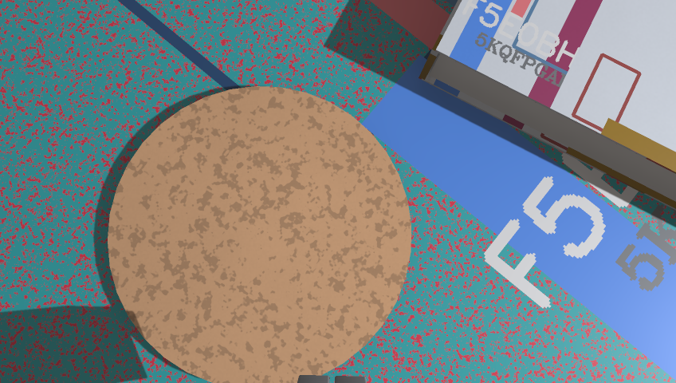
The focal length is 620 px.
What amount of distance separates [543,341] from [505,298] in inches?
0.63

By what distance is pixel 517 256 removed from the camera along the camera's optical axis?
18.4 centimetres

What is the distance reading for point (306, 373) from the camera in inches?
6.84

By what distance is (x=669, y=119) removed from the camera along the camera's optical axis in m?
0.166

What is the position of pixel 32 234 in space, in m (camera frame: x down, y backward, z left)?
(0.012, -0.181, 0.089)

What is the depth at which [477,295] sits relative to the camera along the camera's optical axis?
18.2 centimetres

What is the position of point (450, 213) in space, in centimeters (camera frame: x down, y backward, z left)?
(0.7, -18.5, -3.4)

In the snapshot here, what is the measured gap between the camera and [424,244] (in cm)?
18.4

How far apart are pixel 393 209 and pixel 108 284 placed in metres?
0.085

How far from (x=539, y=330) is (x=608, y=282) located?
1.00 inches

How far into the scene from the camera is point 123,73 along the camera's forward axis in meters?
0.189

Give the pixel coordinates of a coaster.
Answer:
[259,236]

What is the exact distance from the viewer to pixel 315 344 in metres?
0.175

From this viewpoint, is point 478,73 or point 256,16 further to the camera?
point 256,16

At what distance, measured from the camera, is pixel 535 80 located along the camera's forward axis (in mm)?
166

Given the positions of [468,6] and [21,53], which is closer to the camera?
[468,6]
